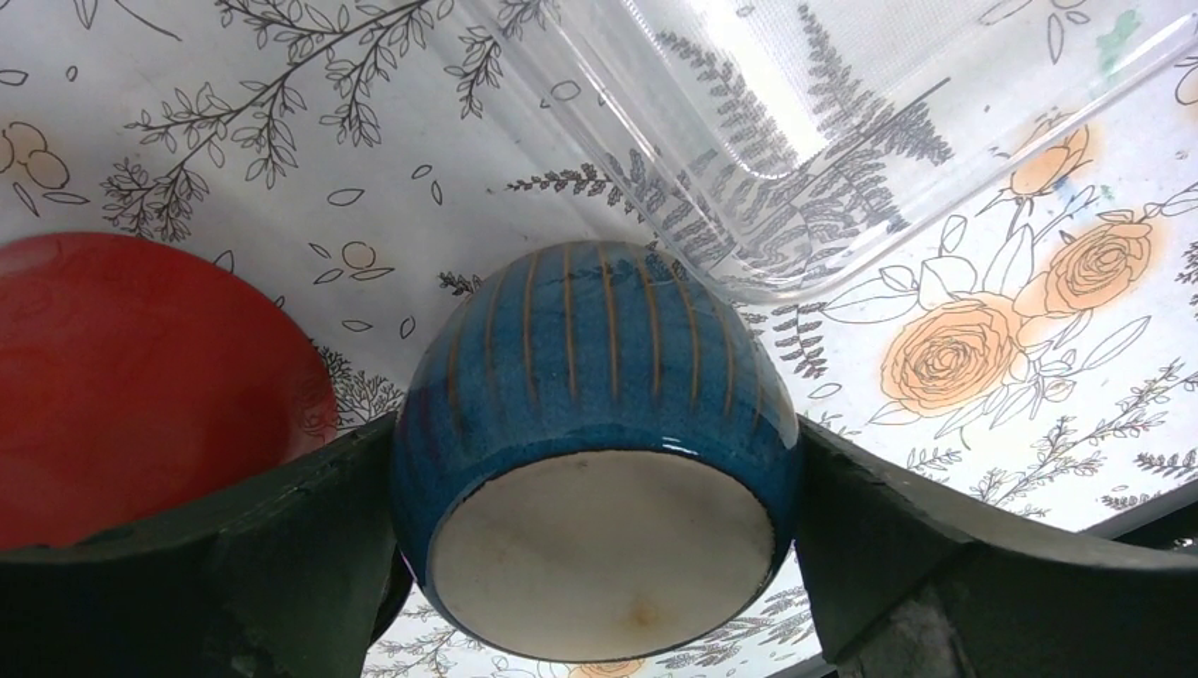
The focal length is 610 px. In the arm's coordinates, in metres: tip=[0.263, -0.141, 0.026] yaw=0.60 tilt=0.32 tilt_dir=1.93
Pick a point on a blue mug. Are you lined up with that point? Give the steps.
Blue mug: pixel (601, 367)
Going straight down, the gripper lands at: (593, 421)
Offset right in the image: about -0.001 m
Offset up in the image: about 0.038 m
Image right, in the arm's axes = (cos(yaw), sin(yaw)) = (cos(0.60), sin(0.60)) = (0.825, 0.565)
Image up, in the arm's axes = (-sin(yaw), cos(yaw)) = (-0.565, 0.825)
Move = offset right * image right + offset up * image up = -0.001 * (0.825, 0.565) + 0.038 * (-0.565, 0.825) = (-0.022, 0.031) m
New position = tip + move = (0.263, -0.141) + (-0.022, 0.031) = (0.241, -0.110) m
Length of the move = sqrt((-0.022)^2 + 0.031^2) = 0.038 m
Lined up (within 0.02 m)? 0.038 >= 0.02, so no
